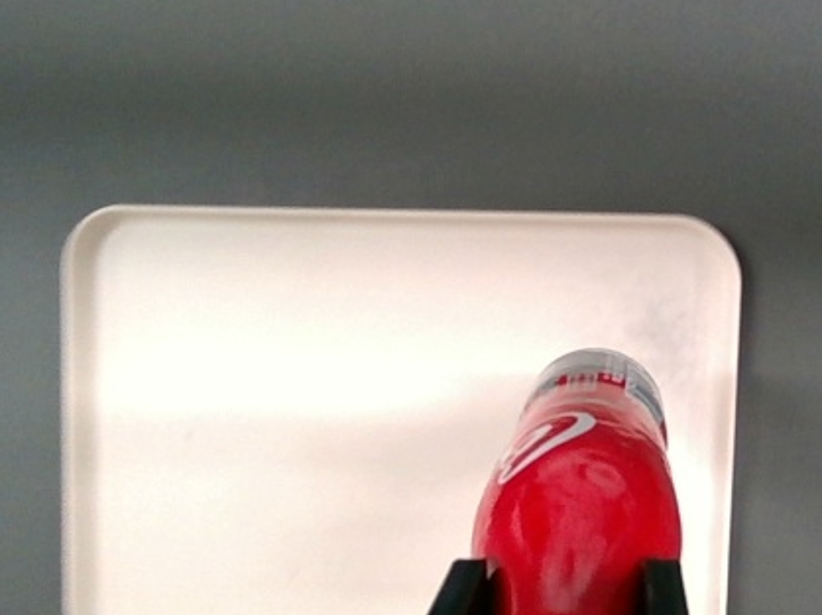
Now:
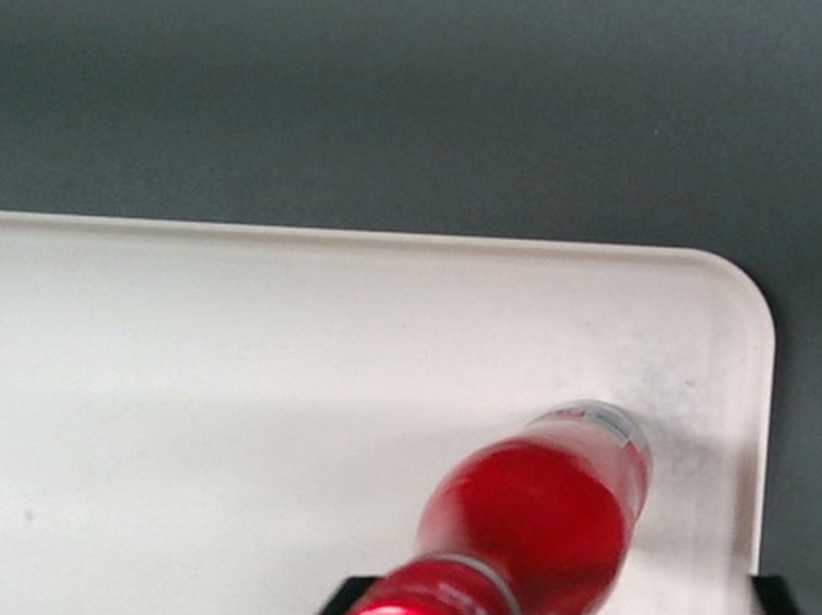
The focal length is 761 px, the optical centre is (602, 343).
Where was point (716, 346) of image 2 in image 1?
[699, 288]
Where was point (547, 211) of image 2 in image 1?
[570, 191]
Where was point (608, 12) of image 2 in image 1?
[611, 39]
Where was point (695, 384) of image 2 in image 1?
[684, 316]
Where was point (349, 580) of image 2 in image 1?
on the gripper
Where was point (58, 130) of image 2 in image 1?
[196, 142]
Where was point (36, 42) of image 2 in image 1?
[177, 75]
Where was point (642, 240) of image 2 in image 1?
[641, 210]
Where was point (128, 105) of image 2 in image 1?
[249, 121]
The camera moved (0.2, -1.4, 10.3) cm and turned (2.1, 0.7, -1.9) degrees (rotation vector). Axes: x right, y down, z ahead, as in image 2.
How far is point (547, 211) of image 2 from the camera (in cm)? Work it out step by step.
In image 1: (570, 191)
Lens distortion: small
Corrected for the turn = (570, 191) rotated by (-2.1, -0.7, 1.9) degrees = (565, 219)
Parallax in x = 565 − 547 = 18 px
Pixels from centre = 565 − 602 = -37 px
Depth = (focal length × move right − pixels from centre × move ahead) / parallax = (761 × 0.2 − (-37) × 10.3) / 18 = (152.2 − (-381.1)) / 18 = 533.3 / 18 = 29.6 cm
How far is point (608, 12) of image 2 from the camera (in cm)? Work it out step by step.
In image 1: (611, 39)
Lens distortion: small
Corrected for the turn = (611, 39) rotated by (-2.1, -0.7, 1.9) degrees = (611, 71)
Parallax in y = 71 − 12 = 59 px
Pixels from centre = 71 − 343 = -272 px
Depth = (focal length × move down − pixels from centre × move ahead) / parallax = (761 × (-1.4) − (-272) × 10.3) / 59 = (-1065.4 − (-2801.6)) / 59 = 1736.2 / 59 = 29.4 cm
